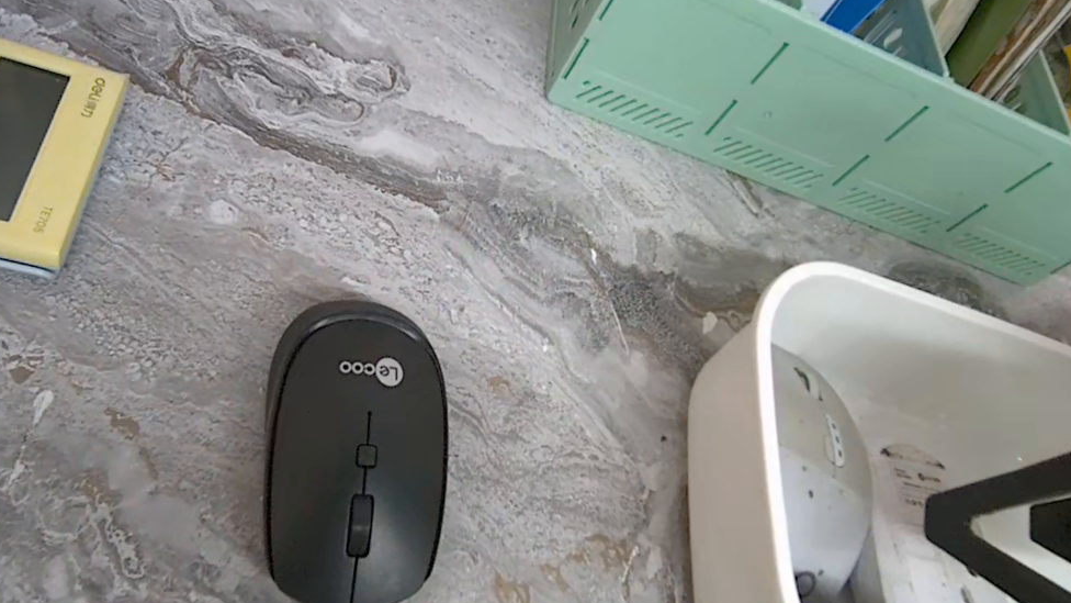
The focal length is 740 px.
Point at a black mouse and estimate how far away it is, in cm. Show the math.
Position in the image: (353, 410)
Edges: (266, 457), (446, 457)
Apparent span = 446 - 266 = 180 px
Actual span ≈ 5.5 cm
Distance from the camera = focal length · actual span / apparent span = 740 · 5.5 / 180 = 22.6 cm
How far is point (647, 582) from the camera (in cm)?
27.1
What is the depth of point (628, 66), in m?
0.337
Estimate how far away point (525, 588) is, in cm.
25.4
